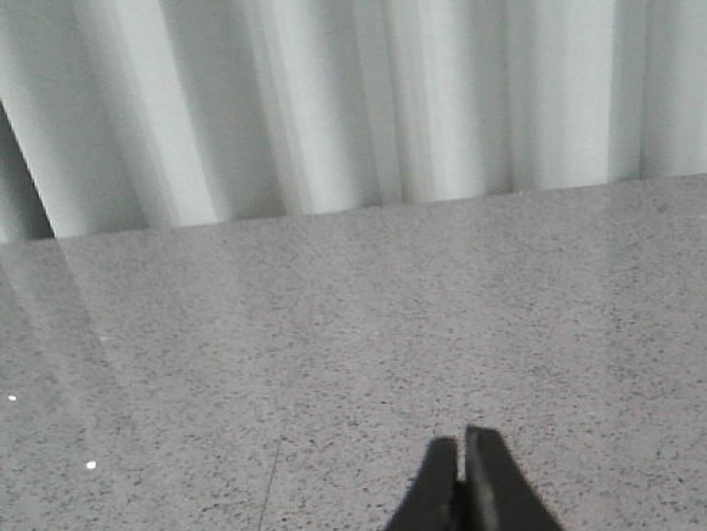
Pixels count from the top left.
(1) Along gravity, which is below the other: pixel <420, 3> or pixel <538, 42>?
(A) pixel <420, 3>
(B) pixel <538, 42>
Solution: B
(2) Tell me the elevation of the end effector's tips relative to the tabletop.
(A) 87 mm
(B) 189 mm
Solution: B
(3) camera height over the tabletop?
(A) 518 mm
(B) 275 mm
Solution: B
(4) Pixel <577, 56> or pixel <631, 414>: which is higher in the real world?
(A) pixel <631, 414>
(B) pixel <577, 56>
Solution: B
